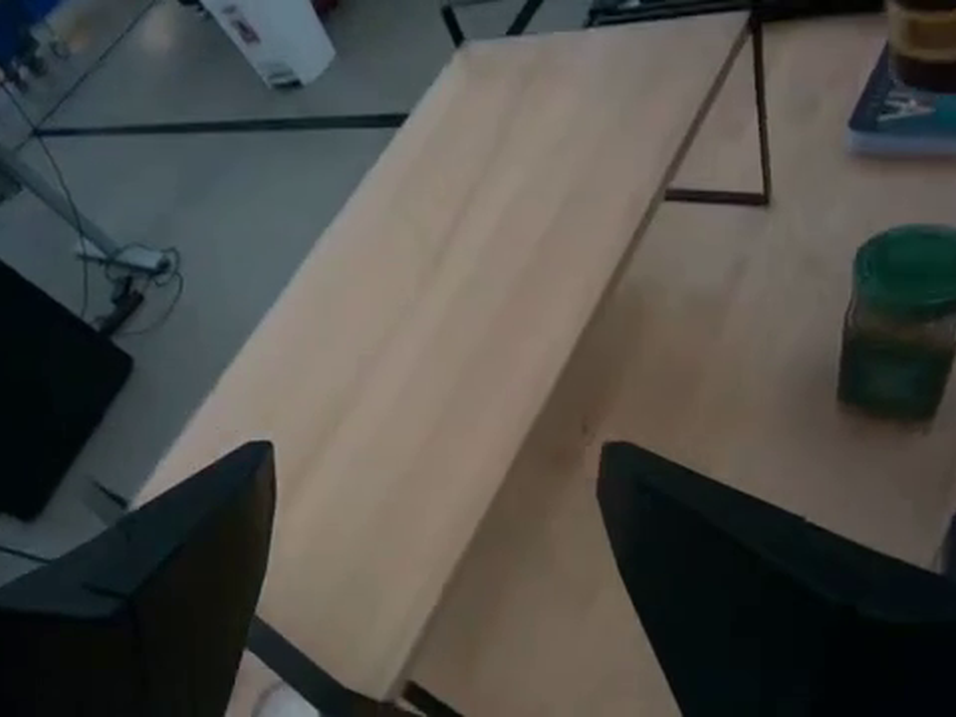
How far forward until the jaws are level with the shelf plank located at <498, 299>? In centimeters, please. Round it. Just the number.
22

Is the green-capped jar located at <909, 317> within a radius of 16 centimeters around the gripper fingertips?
No.

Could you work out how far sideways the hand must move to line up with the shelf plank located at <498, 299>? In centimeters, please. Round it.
5 right

